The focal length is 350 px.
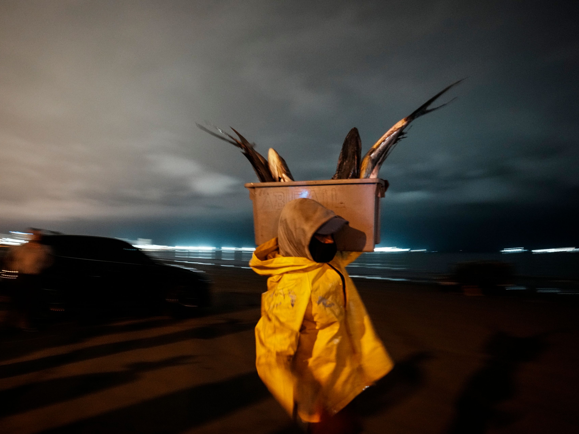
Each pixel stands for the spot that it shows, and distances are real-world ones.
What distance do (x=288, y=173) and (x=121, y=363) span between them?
3.57 metres

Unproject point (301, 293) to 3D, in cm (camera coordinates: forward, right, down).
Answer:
(191, 6, 41)

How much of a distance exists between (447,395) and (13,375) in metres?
4.67

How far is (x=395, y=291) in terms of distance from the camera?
40.3 ft

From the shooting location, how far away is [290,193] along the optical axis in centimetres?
217

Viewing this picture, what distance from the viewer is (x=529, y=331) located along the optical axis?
6.68 meters

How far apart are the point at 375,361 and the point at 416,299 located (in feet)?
29.2

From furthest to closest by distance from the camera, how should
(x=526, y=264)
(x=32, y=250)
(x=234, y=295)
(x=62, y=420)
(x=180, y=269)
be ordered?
(x=526, y=264)
(x=234, y=295)
(x=180, y=269)
(x=32, y=250)
(x=62, y=420)

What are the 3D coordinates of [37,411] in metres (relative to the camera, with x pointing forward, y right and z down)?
(3.02, -2.21, 1.71)

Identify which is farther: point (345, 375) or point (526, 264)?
point (526, 264)

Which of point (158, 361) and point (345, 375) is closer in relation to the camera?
point (345, 375)

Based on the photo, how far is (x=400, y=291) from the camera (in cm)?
1217

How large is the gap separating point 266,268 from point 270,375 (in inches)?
23.8

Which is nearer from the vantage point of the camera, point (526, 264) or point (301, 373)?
point (301, 373)

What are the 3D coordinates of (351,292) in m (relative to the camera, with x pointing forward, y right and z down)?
(2.14, 0.37, 0.45)

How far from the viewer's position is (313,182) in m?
2.12

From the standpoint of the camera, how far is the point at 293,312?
1906 mm

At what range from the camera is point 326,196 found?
214 cm

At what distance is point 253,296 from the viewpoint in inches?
409

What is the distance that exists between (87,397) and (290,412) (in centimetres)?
250

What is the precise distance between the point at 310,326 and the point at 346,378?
0.37 m

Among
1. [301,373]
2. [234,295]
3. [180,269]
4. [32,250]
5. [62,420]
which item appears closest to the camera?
[301,373]

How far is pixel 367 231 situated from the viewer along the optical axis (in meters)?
2.12
